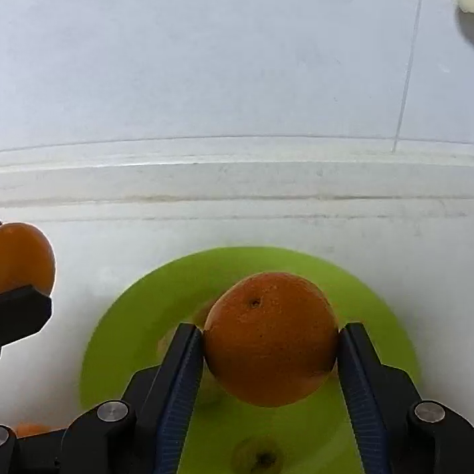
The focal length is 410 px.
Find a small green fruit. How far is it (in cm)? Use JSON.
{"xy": [258, 459], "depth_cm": 19.3}
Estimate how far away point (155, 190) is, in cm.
40.6
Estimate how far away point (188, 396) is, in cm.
9.7
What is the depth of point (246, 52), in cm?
33.8
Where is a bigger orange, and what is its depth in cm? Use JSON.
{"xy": [273, 339], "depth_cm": 10.8}
